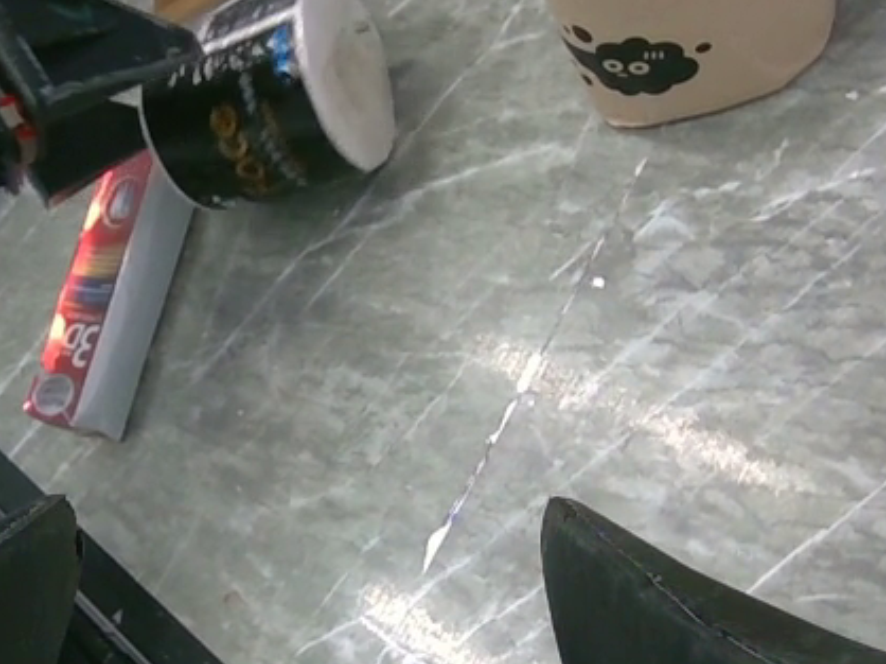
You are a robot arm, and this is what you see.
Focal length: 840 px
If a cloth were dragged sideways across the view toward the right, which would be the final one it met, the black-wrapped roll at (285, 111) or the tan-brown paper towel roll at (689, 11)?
The tan-brown paper towel roll.
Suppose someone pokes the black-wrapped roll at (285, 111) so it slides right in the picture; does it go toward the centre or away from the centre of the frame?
Toward the centre.
